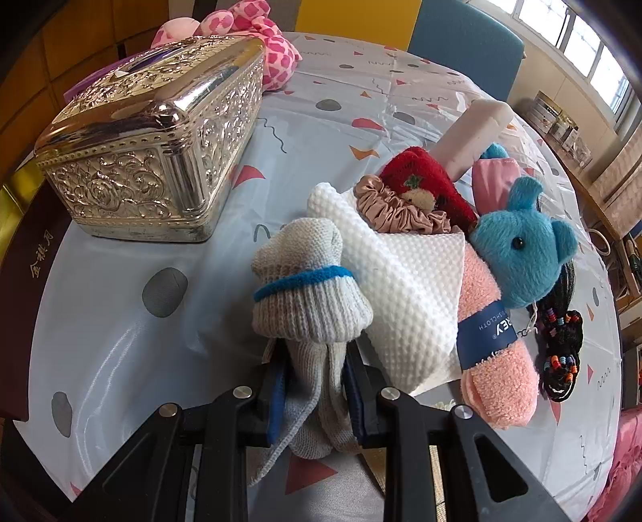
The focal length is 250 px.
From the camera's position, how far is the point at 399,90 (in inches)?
12.27

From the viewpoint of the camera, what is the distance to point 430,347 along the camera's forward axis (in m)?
0.087

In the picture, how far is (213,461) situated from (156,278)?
118 millimetres

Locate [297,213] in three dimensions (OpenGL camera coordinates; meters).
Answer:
(-0.013, 0.046, -0.165)

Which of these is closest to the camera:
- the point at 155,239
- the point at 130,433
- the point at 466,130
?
the point at 130,433

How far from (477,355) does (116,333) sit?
0.679 feet

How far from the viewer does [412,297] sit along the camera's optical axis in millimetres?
93

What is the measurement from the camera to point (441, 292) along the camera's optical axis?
10.1 cm

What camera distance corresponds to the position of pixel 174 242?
0.142 meters

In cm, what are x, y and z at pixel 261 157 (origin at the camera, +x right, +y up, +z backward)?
(-4.5, 10.2, -18.5)

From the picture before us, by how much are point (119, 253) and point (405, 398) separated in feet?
0.616

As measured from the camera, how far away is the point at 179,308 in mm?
123

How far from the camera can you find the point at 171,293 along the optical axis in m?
0.127

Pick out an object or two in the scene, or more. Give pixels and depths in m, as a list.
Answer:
- grey sock [309,292]: 0.089 m

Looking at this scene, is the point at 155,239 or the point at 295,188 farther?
the point at 295,188

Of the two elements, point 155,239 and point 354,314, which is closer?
point 354,314

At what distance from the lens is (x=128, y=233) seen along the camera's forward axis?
124 mm

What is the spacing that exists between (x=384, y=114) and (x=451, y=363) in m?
0.292
